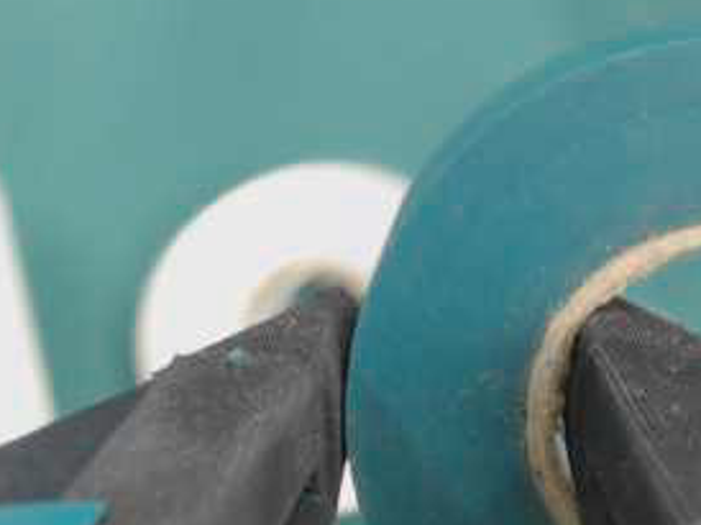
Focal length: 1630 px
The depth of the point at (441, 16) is 39.3 centimetres.
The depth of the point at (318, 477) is 14.0 centimetres.
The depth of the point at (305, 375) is 13.3 centimetres.
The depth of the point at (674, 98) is 13.3 centimetres.
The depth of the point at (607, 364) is 12.6 centimetres.
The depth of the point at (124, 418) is 11.8 centimetres.
